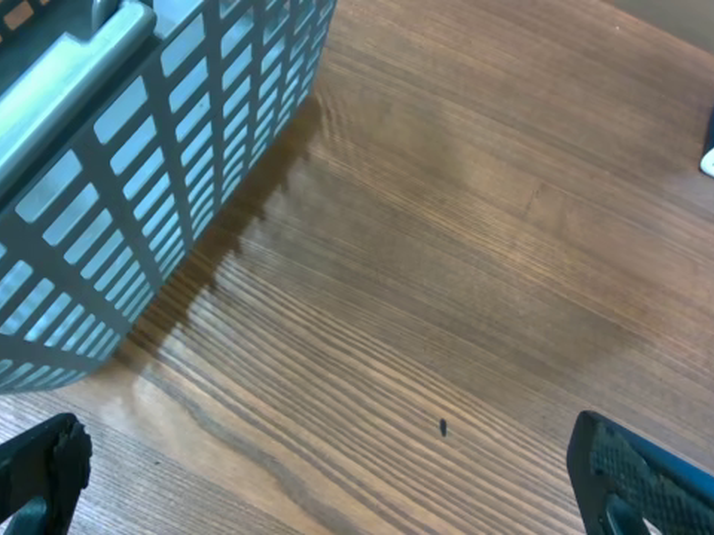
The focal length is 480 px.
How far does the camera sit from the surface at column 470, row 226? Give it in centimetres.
45 cm
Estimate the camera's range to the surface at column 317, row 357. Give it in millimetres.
382 mm
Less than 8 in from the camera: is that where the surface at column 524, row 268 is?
No
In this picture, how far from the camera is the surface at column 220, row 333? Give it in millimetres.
374 mm
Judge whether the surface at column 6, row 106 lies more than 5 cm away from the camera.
Yes
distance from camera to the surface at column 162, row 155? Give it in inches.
8 in
